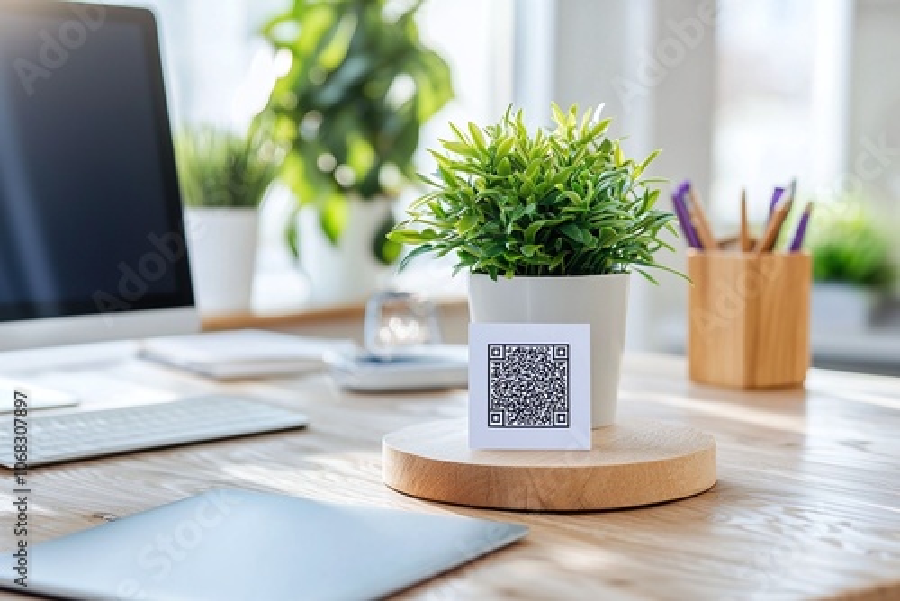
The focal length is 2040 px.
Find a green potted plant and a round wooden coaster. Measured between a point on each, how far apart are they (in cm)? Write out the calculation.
Green potted plant: pixel (544, 227), depth ≈ 131.2 cm
Round wooden coaster: pixel (551, 474), depth ≈ 123.2 cm
Gap in the image plane ≈ 15.2 cm
Depth gap = 131.2 - 123.2 = 8.0 cm
Distance = √(gap in the image plane² + depth gap²) = √(15.2² + 8.0²) = 17.2 cm
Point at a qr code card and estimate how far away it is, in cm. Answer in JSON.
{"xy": [530, 385], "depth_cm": 127.8}
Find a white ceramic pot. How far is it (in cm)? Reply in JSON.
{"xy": [566, 310], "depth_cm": 131.7}
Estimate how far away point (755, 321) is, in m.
1.660
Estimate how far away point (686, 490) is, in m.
1.265
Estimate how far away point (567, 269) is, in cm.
133.1
